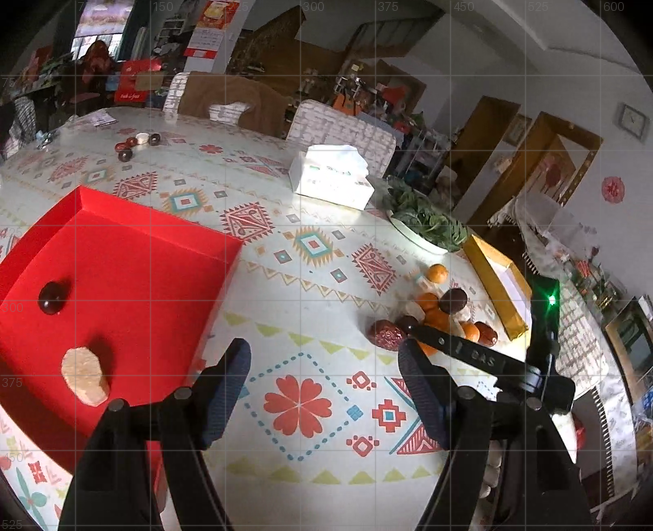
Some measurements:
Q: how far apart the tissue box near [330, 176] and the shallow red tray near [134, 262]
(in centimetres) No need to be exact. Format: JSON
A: {"answer_cm": 31}
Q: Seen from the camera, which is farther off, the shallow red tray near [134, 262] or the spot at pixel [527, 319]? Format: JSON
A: {"answer": "spot at pixel [527, 319]"}
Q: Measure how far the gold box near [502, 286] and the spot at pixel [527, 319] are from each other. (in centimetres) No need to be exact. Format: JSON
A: {"answer_cm": 19}
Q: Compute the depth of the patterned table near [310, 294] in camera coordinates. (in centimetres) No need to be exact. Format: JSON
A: {"answer_cm": 26}
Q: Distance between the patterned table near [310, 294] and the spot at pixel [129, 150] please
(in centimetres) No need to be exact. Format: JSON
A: {"answer_cm": 39}
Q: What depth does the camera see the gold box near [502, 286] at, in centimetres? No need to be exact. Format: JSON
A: {"answer_cm": 42}
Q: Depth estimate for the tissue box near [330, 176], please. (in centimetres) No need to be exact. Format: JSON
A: {"answer_cm": 39}
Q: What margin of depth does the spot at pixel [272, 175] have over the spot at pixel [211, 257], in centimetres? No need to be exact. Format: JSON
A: {"answer_cm": 19}
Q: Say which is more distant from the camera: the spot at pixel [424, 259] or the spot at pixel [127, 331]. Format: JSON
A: {"answer": "spot at pixel [424, 259]"}
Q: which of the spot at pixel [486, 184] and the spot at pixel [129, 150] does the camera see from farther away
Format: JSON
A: {"answer": "spot at pixel [486, 184]"}
